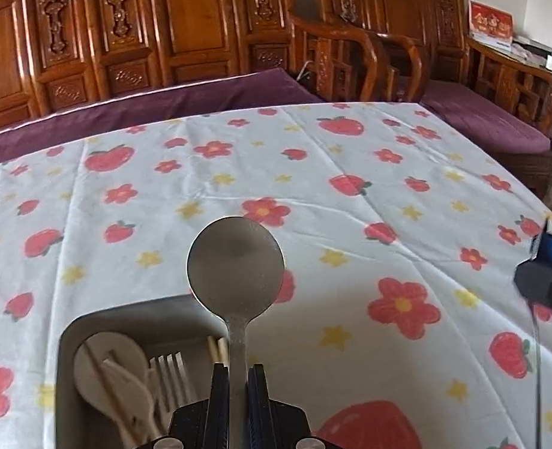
Q: Can you tell me whether the point at (x=103, y=219) or the point at (x=503, y=52) is closer to the camera?
A: the point at (x=103, y=219)
Q: whether the point at (x=224, y=156) is farther from the viewer than the point at (x=81, y=408)
A: yes
Q: How far away does the point at (x=39, y=125) sit from the point where this was shot?
A: approximately 0.963m
